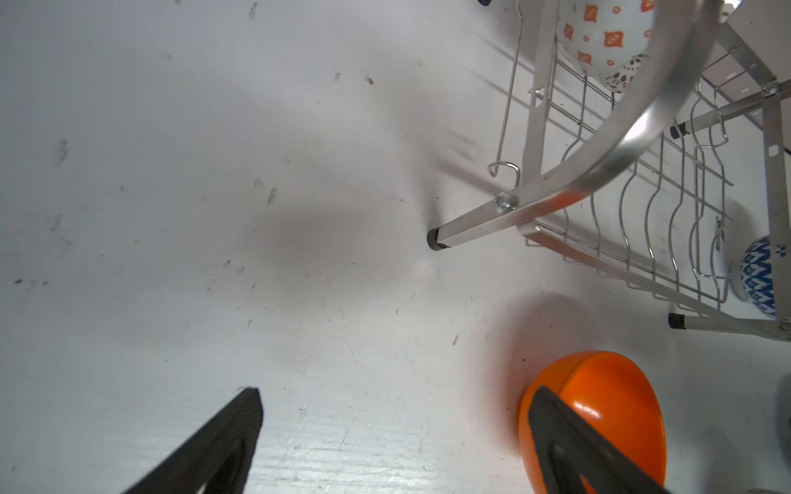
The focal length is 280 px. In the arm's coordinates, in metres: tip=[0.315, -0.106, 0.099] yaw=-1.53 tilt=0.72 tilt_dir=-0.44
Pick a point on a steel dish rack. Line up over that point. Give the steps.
Steel dish rack: pixel (624, 131)
Going straight down, the gripper lands at: (337, 349)
Error right in the image ≈ 0.062 m
Error up in the image ≈ 0.082 m
Image right, in the arm's axes = (cos(yaw), sin(yaw)) = (cos(-1.53), sin(-1.53)) = (0.041, -0.999)
Image up, in the arm's axes = (-sin(yaw), cos(yaw)) = (0.999, 0.041)
Move = error right * image right + error up * image up = 0.062 * (0.041, -0.999) + 0.082 * (0.999, 0.041) = (0.084, -0.059) m
Goal = tip + move = (0.315, -0.106) + (0.084, -0.059) = (0.399, -0.165) m
Distance to move = sqrt(0.084^2 + (-0.059)^2) = 0.103 m
Lined up to begin with (within 0.02 m)? 0.103 >= 0.02, so no
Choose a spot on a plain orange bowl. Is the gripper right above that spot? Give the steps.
Plain orange bowl: pixel (600, 383)
Going straight down, the gripper lands at: (337, 349)
Error right in the image ≈ 0.195 m
Error up in the image ≈ -0.032 m
Image right, in the arm's axes = (cos(yaw), sin(yaw)) = (cos(-1.53), sin(-1.53)) = (0.041, -0.999)
Image up, in the arm's axes = (-sin(yaw), cos(yaw)) = (0.999, 0.041)
Move = error right * image right + error up * image up = 0.195 * (0.041, -0.999) + (-0.032) * (0.999, 0.041) = (-0.024, -0.196) m
Goal = tip + move = (0.315, -0.106) + (-0.024, -0.196) = (0.291, -0.302) m
Distance to move = sqrt((-0.024)^2 + (-0.196)^2) = 0.197 m
Lined up (within 0.02 m)? 0.197 >= 0.02, so no
